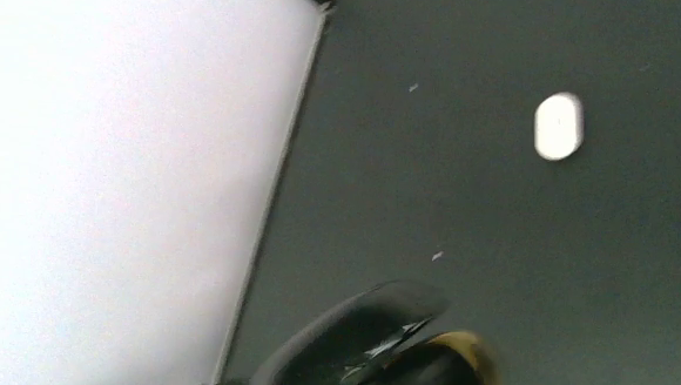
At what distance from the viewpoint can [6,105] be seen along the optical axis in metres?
0.559

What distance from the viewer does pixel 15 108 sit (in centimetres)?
56.5

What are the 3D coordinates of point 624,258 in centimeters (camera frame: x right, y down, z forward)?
(25.2, 5.9, 43.0)

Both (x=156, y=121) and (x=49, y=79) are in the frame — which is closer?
(x=49, y=79)

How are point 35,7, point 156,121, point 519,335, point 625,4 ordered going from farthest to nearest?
point 156,121 → point 35,7 → point 625,4 → point 519,335

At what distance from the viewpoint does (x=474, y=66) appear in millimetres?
603

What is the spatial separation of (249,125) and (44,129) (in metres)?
0.283

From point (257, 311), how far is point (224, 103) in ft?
0.992

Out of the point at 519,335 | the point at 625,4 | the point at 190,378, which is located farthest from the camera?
the point at 190,378

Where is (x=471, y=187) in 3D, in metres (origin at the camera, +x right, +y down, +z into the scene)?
(0.145, -0.006, 0.552)

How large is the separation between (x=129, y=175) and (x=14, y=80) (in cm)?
15.9

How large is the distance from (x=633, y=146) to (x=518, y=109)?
0.129 m

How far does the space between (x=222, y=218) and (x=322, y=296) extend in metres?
0.219

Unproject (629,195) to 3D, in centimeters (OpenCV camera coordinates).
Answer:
(26.5, 0.3, 44.5)

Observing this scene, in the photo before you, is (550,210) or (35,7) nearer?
(550,210)

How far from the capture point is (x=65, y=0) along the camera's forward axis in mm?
595

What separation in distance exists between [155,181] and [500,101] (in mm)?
449

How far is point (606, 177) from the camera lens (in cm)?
46.3

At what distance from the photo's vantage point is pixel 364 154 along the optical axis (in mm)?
670

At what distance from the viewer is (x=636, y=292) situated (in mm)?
416

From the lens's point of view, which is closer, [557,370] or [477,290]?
[557,370]

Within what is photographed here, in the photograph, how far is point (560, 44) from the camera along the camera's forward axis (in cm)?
53.8

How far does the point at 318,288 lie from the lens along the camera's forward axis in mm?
644
